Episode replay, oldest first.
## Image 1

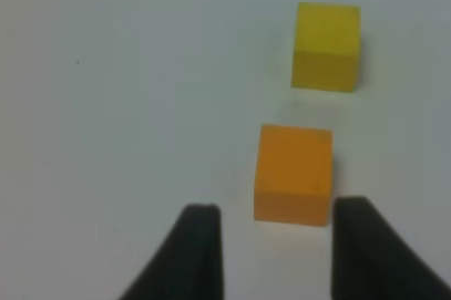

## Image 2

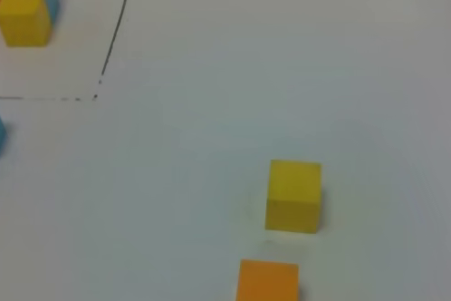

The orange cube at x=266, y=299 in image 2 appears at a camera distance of 14.3 inches.
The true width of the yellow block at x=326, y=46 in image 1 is 1.6 inches.
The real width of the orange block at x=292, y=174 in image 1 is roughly 1.6 inches.
